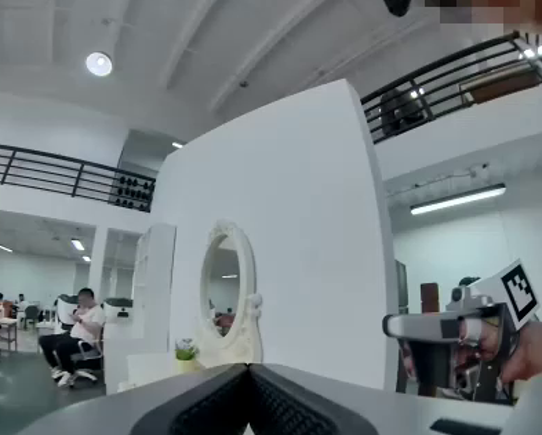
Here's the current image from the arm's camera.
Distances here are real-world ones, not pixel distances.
The distance from point <127, 300> to point <308, 231> is 320.3 cm.
The distance separating point <210, 361> and point <348, 366> is roughly 66.4 cm.
The depth of point <188, 116> minus the depth of point <301, 303> comes out to 430.0 cm.
